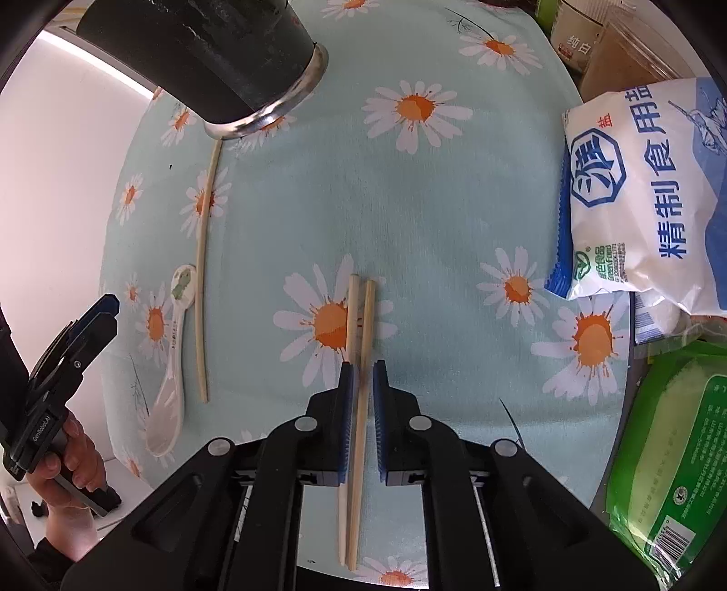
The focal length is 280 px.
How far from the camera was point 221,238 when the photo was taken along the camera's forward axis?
16.4 cm

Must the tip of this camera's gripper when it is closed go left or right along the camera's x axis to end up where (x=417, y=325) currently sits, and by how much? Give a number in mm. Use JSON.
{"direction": "right", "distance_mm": 26}

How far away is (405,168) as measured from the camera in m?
0.14

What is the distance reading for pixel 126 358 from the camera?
19.4 cm

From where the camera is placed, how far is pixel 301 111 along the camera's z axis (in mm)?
155

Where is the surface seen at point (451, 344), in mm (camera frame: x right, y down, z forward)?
(43, 20, 125)

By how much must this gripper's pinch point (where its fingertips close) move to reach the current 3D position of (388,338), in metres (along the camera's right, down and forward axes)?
(0.012, -0.019, 0.004)

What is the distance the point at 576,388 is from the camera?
106 millimetres

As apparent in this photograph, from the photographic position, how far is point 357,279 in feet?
0.45

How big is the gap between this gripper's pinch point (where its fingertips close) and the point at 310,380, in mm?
31

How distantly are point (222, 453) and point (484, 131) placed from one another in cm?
18.4

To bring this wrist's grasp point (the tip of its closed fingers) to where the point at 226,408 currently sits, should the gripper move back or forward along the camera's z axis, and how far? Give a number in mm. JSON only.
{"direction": "forward", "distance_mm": 27}

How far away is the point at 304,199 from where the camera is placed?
0.488ft

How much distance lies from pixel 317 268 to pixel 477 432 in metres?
0.12

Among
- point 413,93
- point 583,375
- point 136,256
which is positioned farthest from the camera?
point 136,256

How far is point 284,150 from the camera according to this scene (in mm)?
155

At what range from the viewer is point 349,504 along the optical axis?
13.1 cm

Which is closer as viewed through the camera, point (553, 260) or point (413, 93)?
point (553, 260)

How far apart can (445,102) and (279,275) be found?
0.14 m

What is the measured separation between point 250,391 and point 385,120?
18.0 cm

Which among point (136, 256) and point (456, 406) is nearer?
point (456, 406)

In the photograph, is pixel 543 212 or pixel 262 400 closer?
pixel 543 212

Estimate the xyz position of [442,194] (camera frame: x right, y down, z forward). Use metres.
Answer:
(0.041, -0.054, 0.129)

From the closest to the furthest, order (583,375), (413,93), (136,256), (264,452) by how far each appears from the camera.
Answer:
1. (264,452)
2. (583,375)
3. (413,93)
4. (136,256)

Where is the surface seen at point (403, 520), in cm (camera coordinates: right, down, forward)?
(2.5, 12.7, 12.4)

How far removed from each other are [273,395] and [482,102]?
0.700ft

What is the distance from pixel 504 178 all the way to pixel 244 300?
0.16 metres
